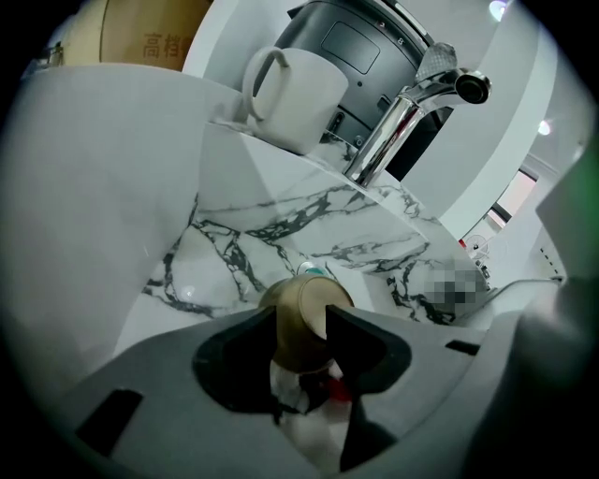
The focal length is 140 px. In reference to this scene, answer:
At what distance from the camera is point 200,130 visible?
0.345 feet

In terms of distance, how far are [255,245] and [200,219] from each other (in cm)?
9.2

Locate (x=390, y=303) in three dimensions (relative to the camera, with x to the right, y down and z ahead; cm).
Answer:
(18.7, 13.6, 25.0)

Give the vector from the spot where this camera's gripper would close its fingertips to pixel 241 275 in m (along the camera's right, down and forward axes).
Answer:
(-0.080, -0.008, 0.050)

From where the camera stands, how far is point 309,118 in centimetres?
10.8

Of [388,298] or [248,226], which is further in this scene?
[388,298]

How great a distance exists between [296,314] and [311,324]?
14 millimetres

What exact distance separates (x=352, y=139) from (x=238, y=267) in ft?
1.681

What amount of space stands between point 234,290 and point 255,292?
24mm

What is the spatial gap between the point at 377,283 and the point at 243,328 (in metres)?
0.295

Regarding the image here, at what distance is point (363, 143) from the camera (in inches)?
6.42

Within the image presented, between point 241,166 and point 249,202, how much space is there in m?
0.046

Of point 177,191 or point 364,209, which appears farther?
point 364,209

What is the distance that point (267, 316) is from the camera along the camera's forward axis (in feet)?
0.268

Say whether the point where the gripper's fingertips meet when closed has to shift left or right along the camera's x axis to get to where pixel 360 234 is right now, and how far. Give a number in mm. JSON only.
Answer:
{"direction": "right", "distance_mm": 83}

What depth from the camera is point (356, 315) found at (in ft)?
0.233

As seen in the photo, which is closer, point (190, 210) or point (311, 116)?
point (311, 116)

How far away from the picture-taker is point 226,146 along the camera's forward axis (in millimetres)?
125

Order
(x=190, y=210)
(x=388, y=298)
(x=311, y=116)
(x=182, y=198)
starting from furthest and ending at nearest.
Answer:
(x=388, y=298), (x=190, y=210), (x=182, y=198), (x=311, y=116)

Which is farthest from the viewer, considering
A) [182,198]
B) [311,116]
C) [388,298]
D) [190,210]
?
[388,298]

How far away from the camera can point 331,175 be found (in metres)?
0.148

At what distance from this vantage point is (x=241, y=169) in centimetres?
14.4

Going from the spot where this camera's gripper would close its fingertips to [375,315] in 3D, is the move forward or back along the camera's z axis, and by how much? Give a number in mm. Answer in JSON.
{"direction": "back", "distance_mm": 44}

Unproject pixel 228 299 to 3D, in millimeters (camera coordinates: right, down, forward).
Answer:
(-77, 66, 135)

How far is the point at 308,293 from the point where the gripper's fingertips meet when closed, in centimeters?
1.1

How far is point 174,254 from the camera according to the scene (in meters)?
0.134

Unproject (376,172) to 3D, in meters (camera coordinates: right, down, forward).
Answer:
(0.104, -0.090, 0.171)
